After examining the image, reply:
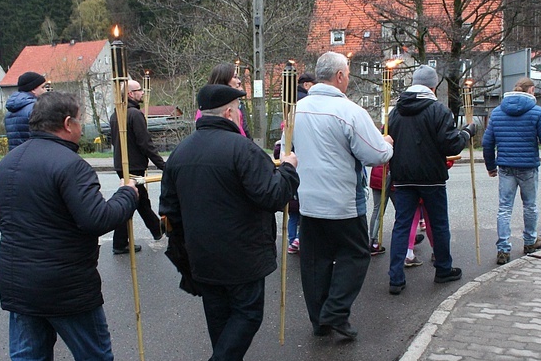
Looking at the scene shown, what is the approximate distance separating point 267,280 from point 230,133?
307 cm

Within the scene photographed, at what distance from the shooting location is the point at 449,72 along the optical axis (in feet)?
82.4

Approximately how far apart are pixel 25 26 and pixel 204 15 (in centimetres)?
3796

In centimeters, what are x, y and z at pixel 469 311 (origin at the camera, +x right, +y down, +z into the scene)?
(166, 109, 488)

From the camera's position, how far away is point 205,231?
3.35 meters

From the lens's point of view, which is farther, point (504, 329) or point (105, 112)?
point (105, 112)

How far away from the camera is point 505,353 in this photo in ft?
13.3

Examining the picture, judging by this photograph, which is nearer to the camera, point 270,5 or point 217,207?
point 217,207

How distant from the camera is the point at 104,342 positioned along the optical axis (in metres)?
3.23

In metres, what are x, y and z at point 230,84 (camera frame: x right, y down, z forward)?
(-0.36, -0.85, 5.36)

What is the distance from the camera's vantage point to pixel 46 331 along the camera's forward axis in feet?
10.3

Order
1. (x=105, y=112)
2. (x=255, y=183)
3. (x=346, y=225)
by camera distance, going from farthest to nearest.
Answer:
1. (x=105, y=112)
2. (x=346, y=225)
3. (x=255, y=183)

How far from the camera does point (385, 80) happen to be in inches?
240

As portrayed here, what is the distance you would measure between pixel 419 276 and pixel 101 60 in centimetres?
4144

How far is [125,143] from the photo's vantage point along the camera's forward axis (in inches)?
132

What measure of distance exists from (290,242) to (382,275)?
1432mm

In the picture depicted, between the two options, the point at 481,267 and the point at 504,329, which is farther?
the point at 481,267

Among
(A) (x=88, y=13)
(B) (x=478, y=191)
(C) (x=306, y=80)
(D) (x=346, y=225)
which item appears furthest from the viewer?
(A) (x=88, y=13)

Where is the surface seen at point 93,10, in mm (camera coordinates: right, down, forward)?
(-16119, -15469, 55321)

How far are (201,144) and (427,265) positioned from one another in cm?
389

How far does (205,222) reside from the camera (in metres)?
3.34

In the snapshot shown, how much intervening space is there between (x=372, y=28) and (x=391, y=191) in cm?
2069

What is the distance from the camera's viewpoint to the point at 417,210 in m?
5.93
